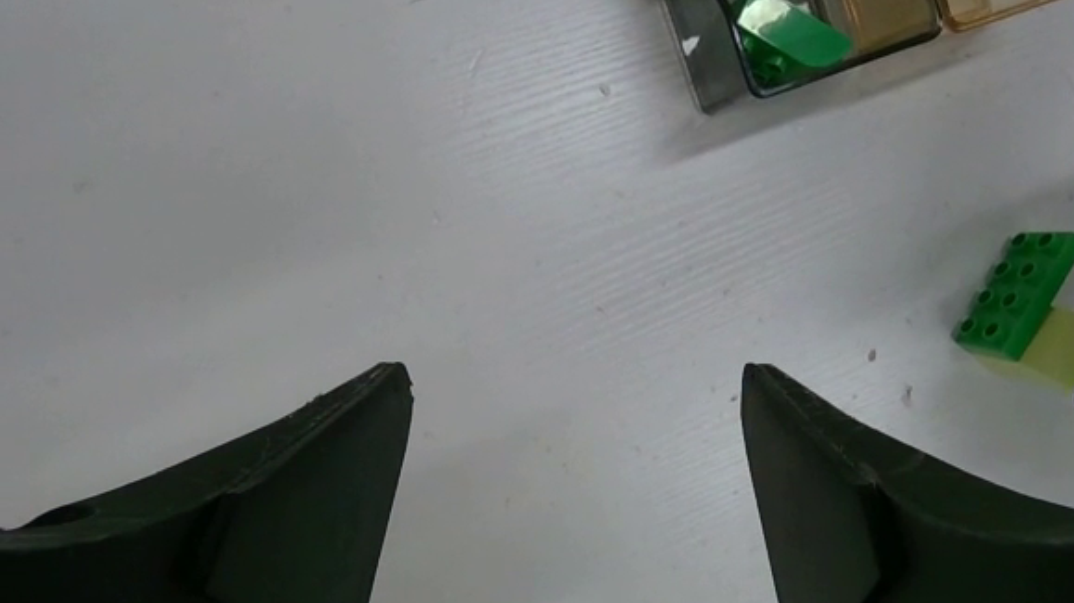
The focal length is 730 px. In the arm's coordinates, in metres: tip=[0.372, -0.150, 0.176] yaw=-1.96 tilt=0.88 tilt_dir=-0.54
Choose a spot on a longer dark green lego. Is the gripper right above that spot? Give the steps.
Longer dark green lego: pixel (1008, 312)
Going straight down, the gripper lands at: (519, 330)
Offset right in the picture ≈ 0.215 m
Offset up in the picture ≈ 0.006 m
Picture right, in the arm's axes = (cos(yaw), sin(yaw)) = (cos(-1.96), sin(-1.96)) = (-0.379, -0.925)
Picture up, in the arm's axes = (-sin(yaw), cos(yaw)) = (0.925, -0.379)
Move = offset right · picture right + offset up · picture up = 0.215 · (-0.379, -0.925) + 0.006 · (0.925, -0.379) = (-0.076, -0.201) m
Target = tip + move = (0.372, -0.150) + (-0.076, -0.201) = (0.296, -0.351) m
Length of the move = √((-0.076)² + (-0.201)²) = 0.215 m
Lined up (within 0.02 m)? 0.215 ≥ 0.02, so no
